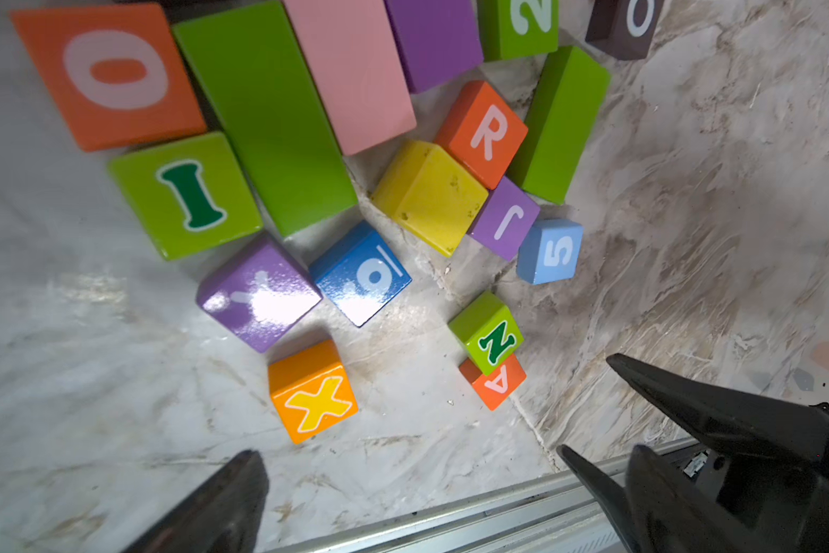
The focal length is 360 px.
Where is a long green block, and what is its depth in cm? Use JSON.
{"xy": [571, 90], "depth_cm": 15.8}
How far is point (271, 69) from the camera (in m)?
0.10
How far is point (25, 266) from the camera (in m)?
0.10
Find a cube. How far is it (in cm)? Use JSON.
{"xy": [182, 183], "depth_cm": 9.9}
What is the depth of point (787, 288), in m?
0.42
